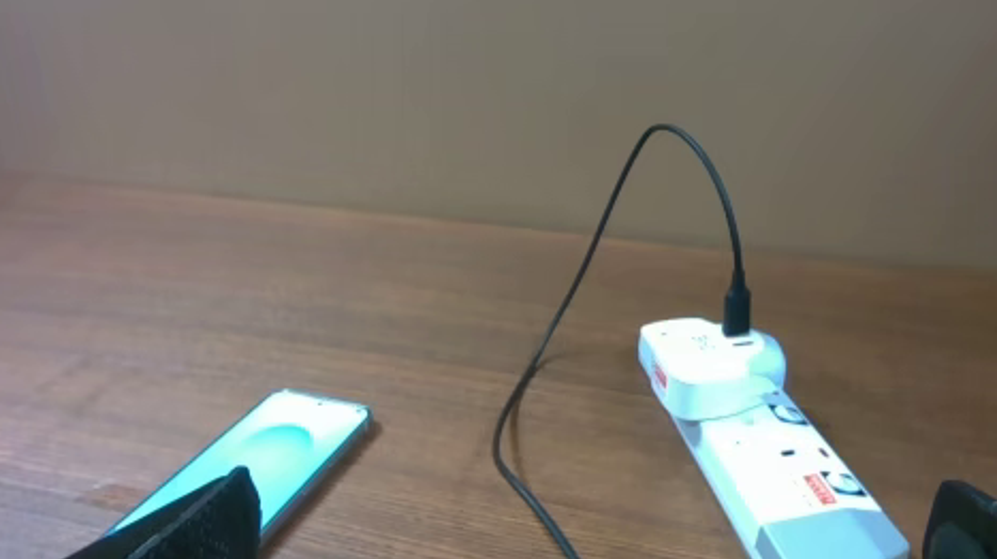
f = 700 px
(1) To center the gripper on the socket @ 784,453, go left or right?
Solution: Right
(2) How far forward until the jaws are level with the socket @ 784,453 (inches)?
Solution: 7.9 in
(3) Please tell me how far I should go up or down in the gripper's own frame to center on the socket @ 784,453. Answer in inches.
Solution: Down by 6.3 in
